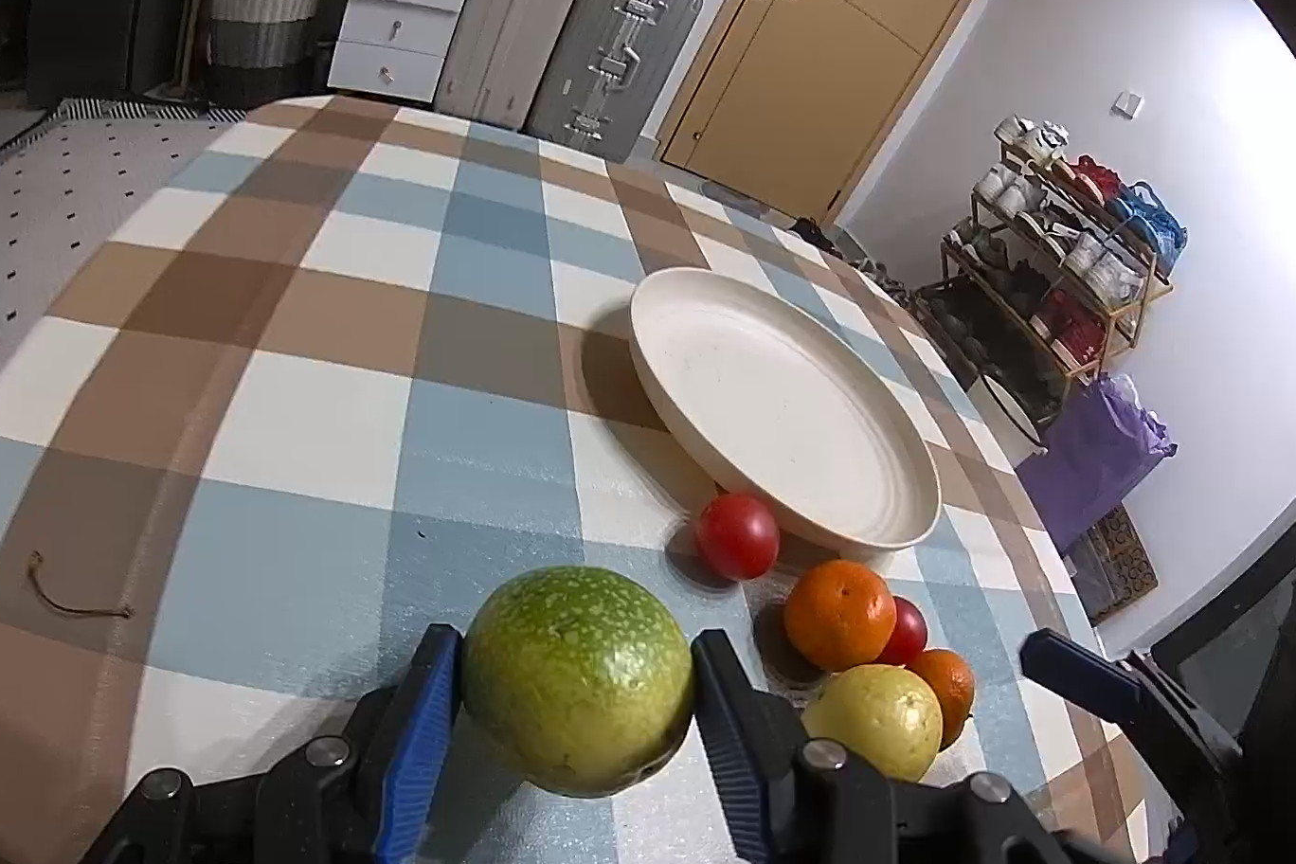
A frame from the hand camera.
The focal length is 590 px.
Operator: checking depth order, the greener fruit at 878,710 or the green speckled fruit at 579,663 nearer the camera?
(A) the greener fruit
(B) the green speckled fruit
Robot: (B)
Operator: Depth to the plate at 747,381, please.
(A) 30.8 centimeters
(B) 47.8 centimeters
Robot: (A)
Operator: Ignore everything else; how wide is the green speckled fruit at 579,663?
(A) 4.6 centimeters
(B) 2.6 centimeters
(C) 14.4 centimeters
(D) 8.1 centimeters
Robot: (A)
